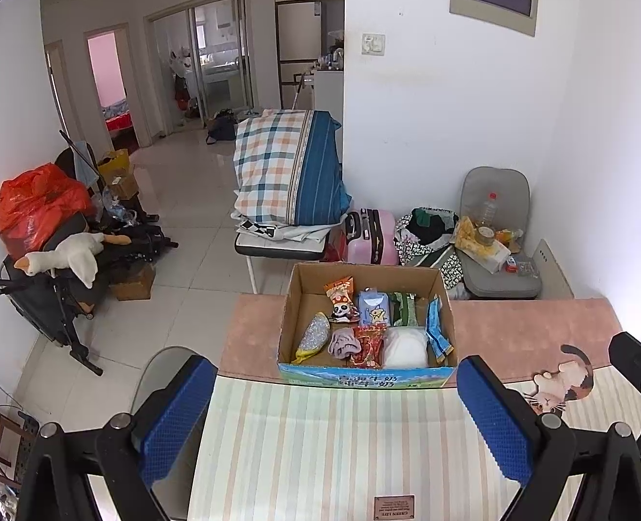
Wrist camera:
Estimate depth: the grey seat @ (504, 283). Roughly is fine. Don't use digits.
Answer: one hundred twelve centimetres
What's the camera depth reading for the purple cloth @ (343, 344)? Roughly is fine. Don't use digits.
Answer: fifty-five centimetres
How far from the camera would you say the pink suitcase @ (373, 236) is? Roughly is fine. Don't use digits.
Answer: one hundred twenty-five centimetres
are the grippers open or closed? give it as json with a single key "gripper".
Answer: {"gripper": "open"}
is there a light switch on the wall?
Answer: yes, there's a light switch on the white wall near the top.
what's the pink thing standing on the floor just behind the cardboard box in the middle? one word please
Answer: suitcase
